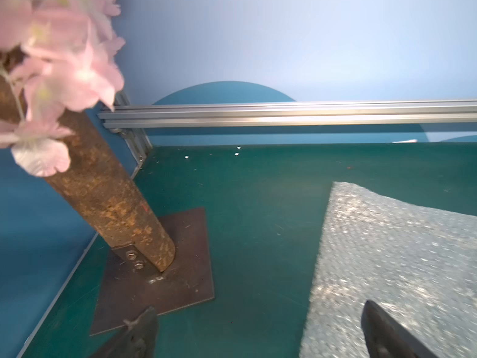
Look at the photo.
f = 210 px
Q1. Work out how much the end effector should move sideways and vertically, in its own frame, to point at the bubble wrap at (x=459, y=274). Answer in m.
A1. right 0.235m, down 0.115m

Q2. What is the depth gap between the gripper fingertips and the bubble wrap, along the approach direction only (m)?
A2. around 0.105m

